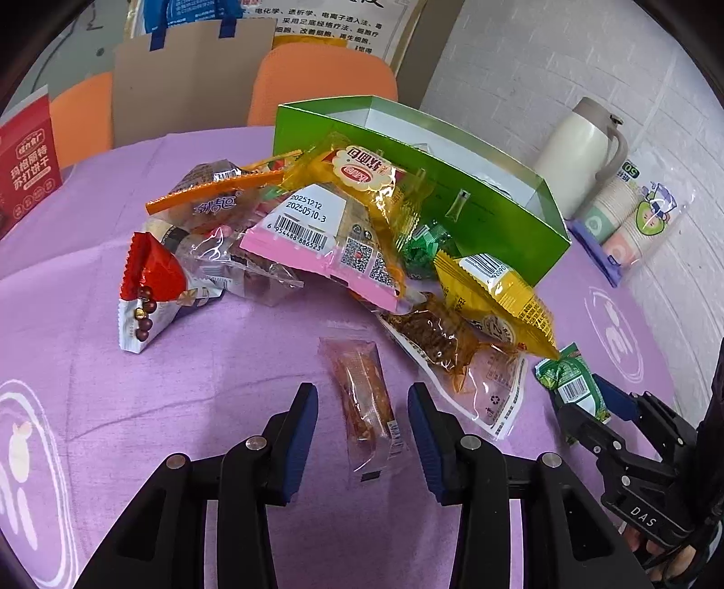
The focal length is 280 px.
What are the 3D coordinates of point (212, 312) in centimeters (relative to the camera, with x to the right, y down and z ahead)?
(-8.4, -0.3, 13.9)

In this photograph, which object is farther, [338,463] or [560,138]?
[560,138]

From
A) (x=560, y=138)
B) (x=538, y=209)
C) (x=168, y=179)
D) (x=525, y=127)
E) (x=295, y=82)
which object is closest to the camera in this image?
(x=168, y=179)

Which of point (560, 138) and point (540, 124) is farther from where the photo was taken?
point (540, 124)

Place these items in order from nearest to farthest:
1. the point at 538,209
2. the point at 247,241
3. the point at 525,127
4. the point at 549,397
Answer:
the point at 247,241 < the point at 549,397 < the point at 538,209 < the point at 525,127

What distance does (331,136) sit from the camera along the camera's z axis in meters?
0.182

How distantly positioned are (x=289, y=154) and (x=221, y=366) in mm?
188

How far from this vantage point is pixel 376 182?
0.162 m

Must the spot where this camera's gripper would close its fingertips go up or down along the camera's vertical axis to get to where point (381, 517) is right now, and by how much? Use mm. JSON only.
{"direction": "down", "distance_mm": 55}

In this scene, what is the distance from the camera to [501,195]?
0.171m

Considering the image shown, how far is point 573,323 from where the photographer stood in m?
0.228

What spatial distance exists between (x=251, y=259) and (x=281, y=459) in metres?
0.094

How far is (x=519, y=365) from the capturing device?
0.151 m

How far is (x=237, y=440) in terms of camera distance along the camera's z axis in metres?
0.107

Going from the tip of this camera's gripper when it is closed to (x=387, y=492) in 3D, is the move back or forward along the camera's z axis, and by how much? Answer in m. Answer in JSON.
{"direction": "back", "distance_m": 0.020}

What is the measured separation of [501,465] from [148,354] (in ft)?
0.527

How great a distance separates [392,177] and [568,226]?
454 millimetres

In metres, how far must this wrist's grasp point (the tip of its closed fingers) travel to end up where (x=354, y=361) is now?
0.016

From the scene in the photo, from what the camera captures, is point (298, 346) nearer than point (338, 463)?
No

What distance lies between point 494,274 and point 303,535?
0.543 feet

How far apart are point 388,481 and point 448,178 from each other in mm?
199

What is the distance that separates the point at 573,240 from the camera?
14.84 inches

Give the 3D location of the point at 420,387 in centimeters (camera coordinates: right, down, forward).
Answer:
(2.3, 2.7, 10.7)

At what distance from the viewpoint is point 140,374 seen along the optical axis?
4.19 inches

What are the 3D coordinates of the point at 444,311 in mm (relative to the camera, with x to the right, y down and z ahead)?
(43, -3, 144)

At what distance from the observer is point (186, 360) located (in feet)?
0.393

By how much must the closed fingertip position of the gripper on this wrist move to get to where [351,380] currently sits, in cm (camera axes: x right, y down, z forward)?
(-0.5, -0.5, 0.0)
